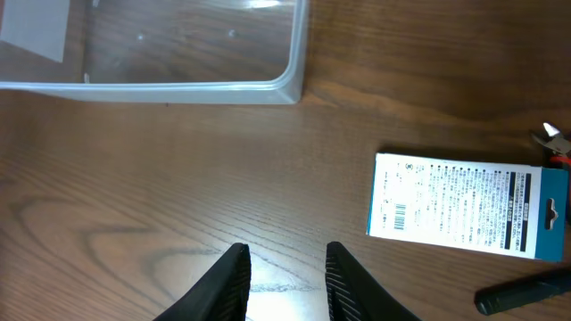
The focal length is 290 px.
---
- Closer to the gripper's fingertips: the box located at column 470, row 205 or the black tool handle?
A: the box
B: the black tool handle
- A
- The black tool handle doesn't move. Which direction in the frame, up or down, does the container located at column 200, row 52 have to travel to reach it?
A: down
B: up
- A
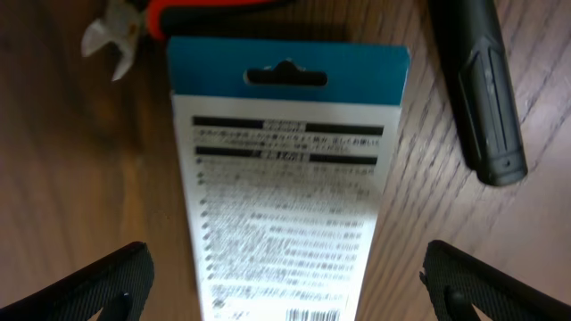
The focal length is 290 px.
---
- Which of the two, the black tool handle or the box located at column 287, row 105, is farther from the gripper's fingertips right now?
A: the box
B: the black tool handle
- B
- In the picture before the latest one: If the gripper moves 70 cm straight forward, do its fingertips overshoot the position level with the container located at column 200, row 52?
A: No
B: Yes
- B
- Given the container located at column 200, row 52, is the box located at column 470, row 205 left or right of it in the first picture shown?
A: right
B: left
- A
